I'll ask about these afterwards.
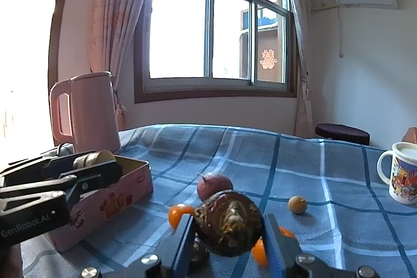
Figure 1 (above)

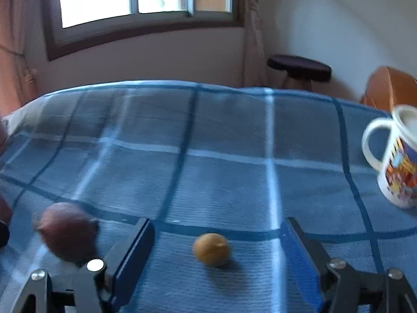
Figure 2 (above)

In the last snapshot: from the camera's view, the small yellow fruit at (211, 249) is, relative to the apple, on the right.
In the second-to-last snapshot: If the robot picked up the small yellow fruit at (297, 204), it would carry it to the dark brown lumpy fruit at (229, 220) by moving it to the left in the frame.
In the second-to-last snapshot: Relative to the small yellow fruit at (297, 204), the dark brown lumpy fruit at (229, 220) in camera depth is closer.
